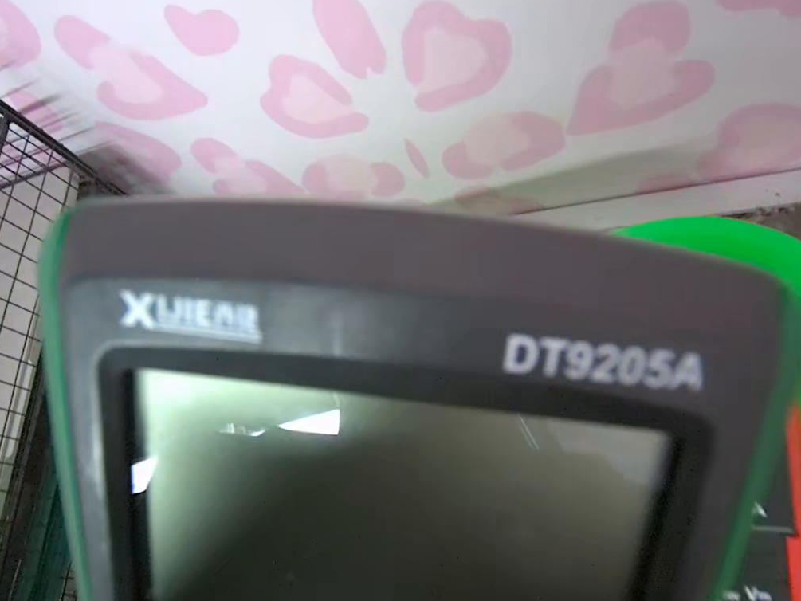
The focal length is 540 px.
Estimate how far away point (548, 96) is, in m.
0.291
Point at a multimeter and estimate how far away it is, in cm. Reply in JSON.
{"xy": [413, 394], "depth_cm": 5.4}
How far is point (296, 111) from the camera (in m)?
0.325
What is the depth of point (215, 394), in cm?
5.7
